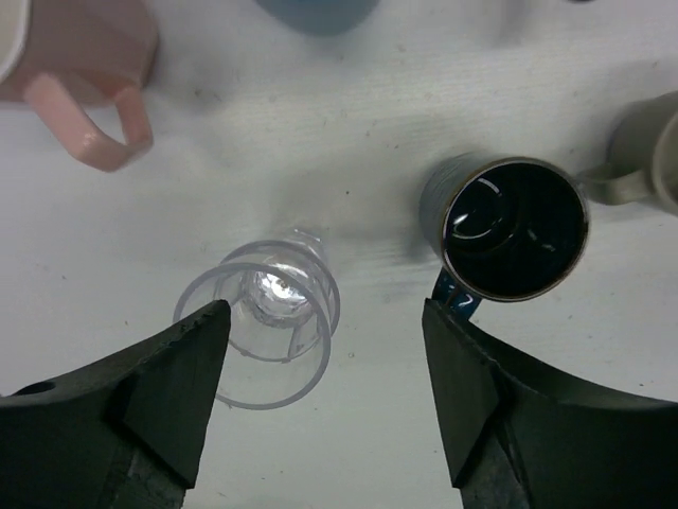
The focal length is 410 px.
What's the camera's distance to the spot at column 111, row 366? Roughly is fine. -> That's 9 centimetres.
How far away from the viewer does the spot at column 496, row 232 sit? Roughly is fine. -> I'd estimate 24 centimetres.
Find the real distance, not the image one, between the spot at column 496, row 232 and the spot at column 145, row 210. Roughly is fine. -> 22 centimetres or so.
What's the depth of the spot at column 442, row 198 in this frame? Roughly is fine. -> Close to 18 centimetres.
depth check: the spot at column 521, row 360 beyond the spot at column 145, row 210? -> no
